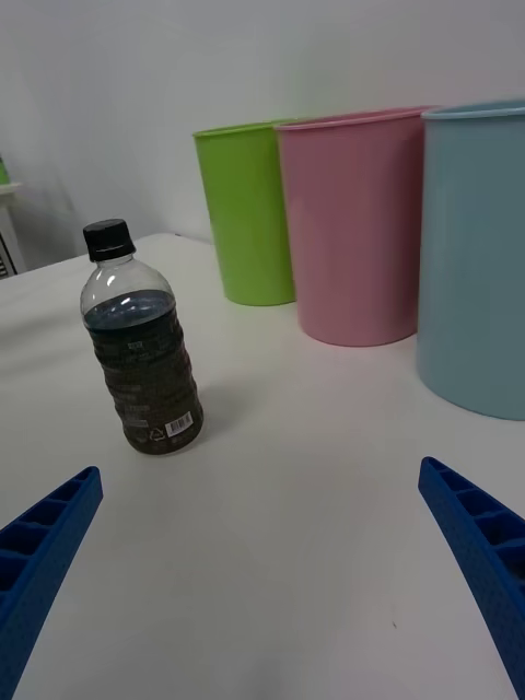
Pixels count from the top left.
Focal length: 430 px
[INFO] depth to the surface at [436, 260] (inches): 13
[INFO] camera-to-surface at [224, 135] distance (inches): 19
[INFO] range to the surface at [83, 16] (inches): 37
